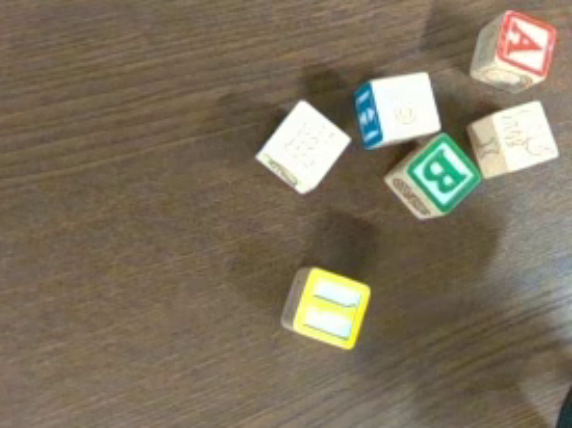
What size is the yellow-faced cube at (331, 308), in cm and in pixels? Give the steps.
True span ≈ 3.5 cm
Opposite edges: (290, 295), (363, 319)
Apparent span = √((363 − 290)² + (319 − 295)²) = 77 px
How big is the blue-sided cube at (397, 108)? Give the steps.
True span ≈ 4.0 cm
Opposite edges: (357, 118), (436, 100)
Apparent span = √((436 − 357)² + (118 − 100)²) = 81 px
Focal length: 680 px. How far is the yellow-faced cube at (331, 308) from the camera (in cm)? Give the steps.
Distance = focal length × true span / apparent span = 680 × 3.5 / 77 = 30.9 cm
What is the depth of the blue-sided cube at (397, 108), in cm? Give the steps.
Distance = focal length × true span / apparent span = 680 × 4.0 / 81 = 33.6 cm
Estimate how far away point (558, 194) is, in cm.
37.6
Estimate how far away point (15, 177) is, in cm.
31.4
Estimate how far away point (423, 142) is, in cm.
36.4
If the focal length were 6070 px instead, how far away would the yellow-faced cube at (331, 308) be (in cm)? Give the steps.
Distance = focal length × true span / apparent span = 6070 × 3.5 / 77 = 275.9 cm
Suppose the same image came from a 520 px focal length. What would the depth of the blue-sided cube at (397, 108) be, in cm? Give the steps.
Distance = focal length × true span / apparent span = 520 × 4.0 / 81 = 25.7 cm
